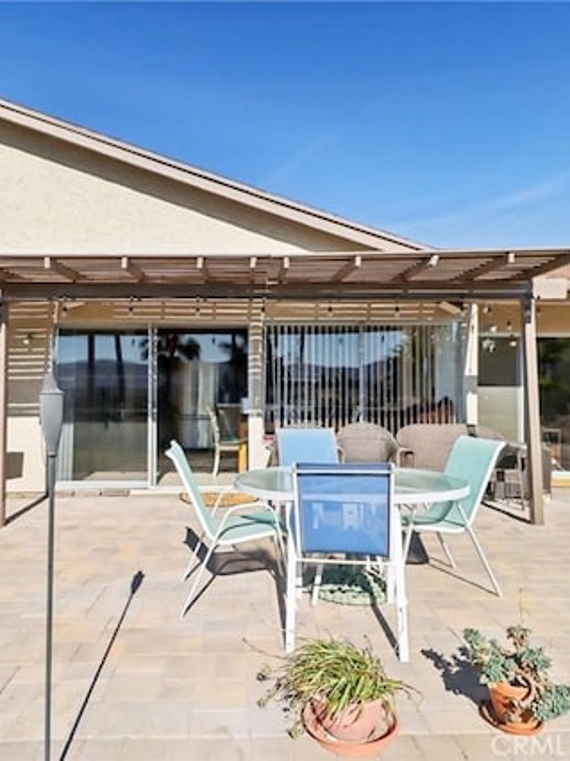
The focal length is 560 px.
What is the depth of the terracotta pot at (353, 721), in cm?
245.1
